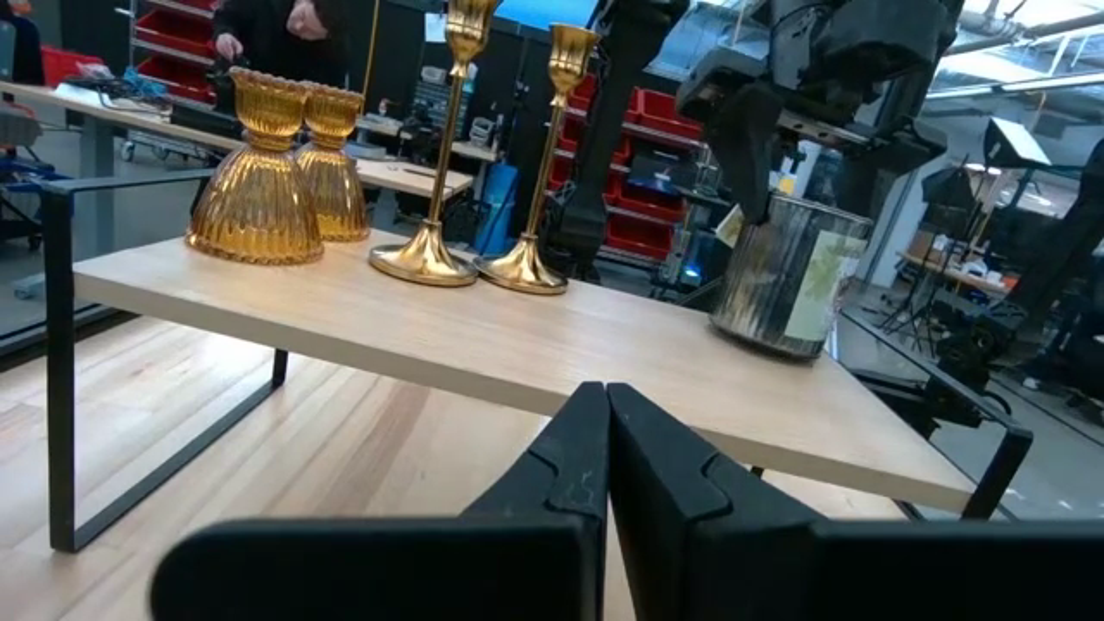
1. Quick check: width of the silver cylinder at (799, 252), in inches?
The estimated width of the silver cylinder at (799, 252) is 2.8 in.
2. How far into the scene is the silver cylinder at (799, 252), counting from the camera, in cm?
The silver cylinder at (799, 252) lies at roughly 32.8 cm from the camera.
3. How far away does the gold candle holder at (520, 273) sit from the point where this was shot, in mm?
The z-distance from the camera to the gold candle holder at (520, 273) is 368 mm.
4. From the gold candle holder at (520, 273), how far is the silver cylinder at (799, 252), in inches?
distance from the gold candle holder at (520, 273) to the silver cylinder at (799, 252) is roughly 6.8 in
